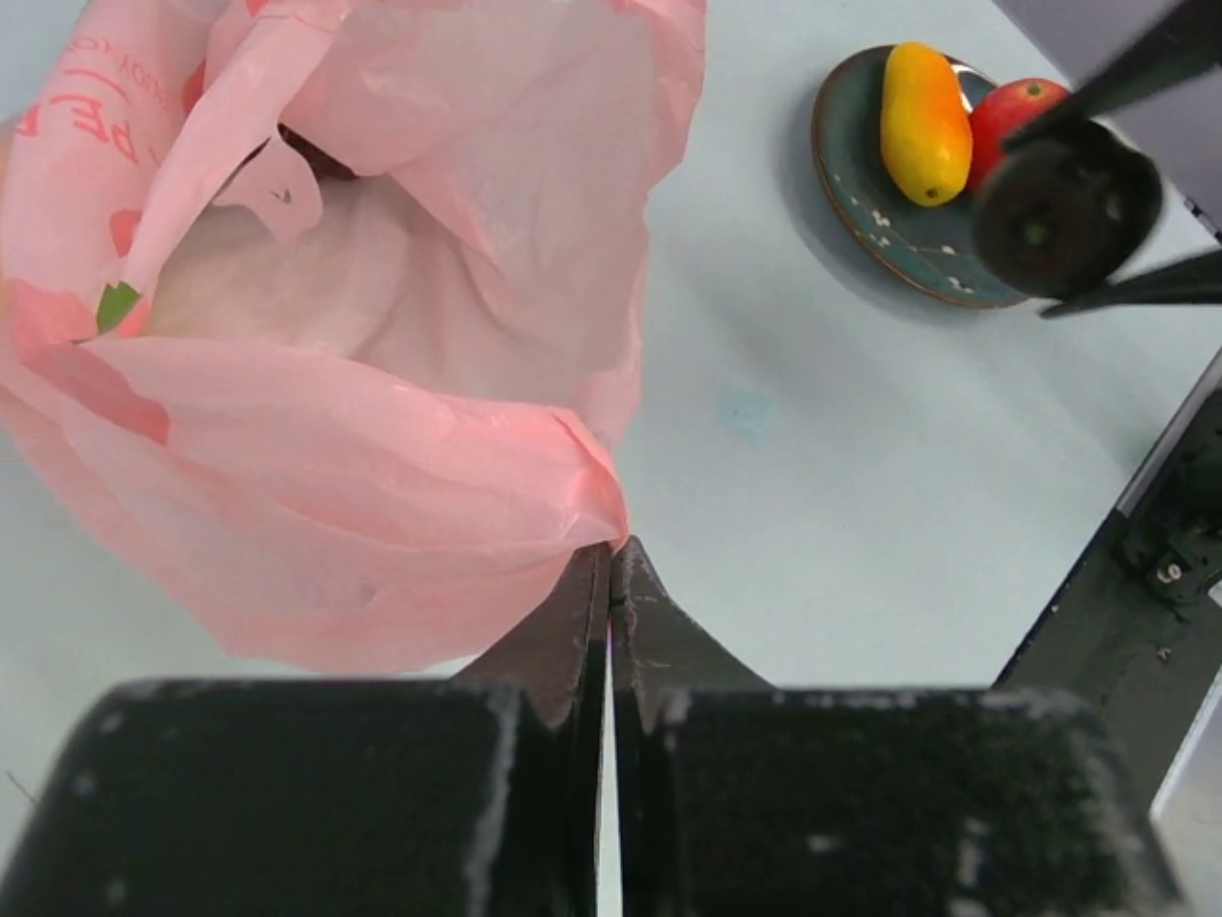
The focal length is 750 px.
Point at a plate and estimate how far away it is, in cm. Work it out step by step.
Position in the image: (867, 224)
Endpoints: (833, 71), (957, 304)
Span in the image = √((957 - 833)² + (304 - 71)²) = 264 px
Real span ≈ 18.6 cm
Distance = focal length · real span / span in the image = 750 · 18.6 / 264 = 52.8 cm
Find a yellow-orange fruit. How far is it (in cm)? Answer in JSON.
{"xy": [927, 125], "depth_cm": 49.7}
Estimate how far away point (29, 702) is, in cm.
31.7
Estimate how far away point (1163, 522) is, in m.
0.513
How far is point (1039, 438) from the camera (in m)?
0.519
